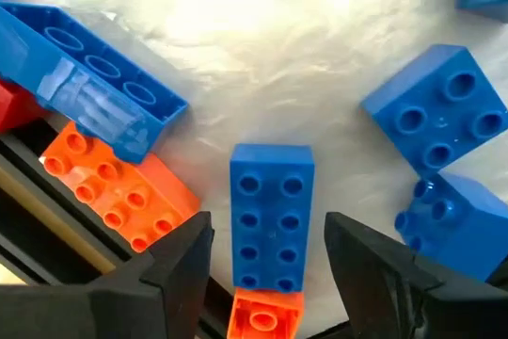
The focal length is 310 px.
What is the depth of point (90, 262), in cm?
16.1
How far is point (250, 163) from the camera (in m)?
0.109
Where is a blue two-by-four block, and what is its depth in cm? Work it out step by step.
Pixel: (271, 212)
Edge pixels: (231, 218), (309, 218)
Span in pixels = 309 - 231 = 78 px
Physical span ≈ 2.9 cm
Depth = focal length × physical span / span in pixels = 310 × 2.9 / 78 = 11.5 cm
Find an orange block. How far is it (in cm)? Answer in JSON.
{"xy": [263, 315], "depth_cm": 14.4}
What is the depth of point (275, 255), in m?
0.123
